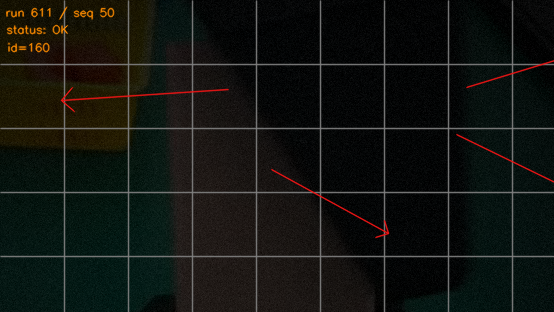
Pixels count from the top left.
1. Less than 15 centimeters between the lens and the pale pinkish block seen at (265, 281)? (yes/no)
Yes
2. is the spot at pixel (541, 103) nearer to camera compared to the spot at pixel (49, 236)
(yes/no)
No
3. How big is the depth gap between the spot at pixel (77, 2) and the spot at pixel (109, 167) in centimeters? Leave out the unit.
7.2
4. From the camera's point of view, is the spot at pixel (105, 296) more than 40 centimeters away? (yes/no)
No
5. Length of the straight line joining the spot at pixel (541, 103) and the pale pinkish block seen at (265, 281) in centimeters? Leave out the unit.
43.0
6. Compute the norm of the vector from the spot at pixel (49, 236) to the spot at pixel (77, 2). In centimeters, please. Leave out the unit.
19.0
